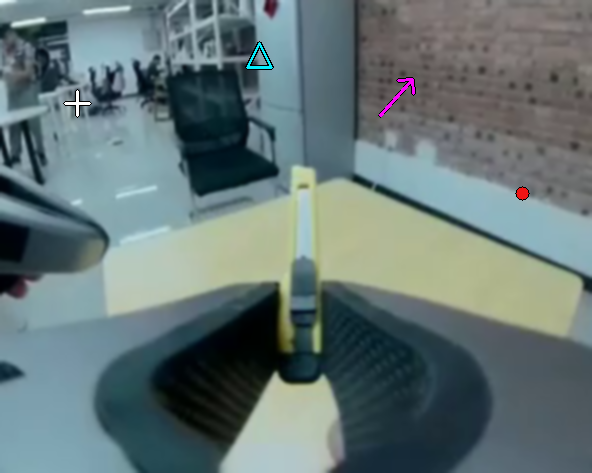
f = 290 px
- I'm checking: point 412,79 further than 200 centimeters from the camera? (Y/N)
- N
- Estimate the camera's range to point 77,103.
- 450 centimeters
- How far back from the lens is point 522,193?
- 129 centimeters
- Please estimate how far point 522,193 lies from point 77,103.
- 659 centimeters
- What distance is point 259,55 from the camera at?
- 175 centimeters
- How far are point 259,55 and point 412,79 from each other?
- 105 centimeters
